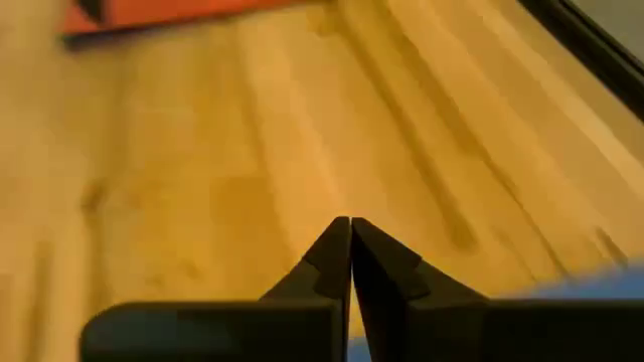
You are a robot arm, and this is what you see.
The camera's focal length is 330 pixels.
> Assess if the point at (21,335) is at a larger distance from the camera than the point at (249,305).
yes
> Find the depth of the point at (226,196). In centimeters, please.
Maybe 24.4 centimetres.
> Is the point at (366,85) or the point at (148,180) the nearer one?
That's the point at (148,180).
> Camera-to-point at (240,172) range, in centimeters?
About 25.5 centimetres from the camera.
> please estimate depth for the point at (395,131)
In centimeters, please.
That's 27.6 centimetres.
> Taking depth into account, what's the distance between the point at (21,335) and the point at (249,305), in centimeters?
Roughly 24.8 centimetres in a straight line.
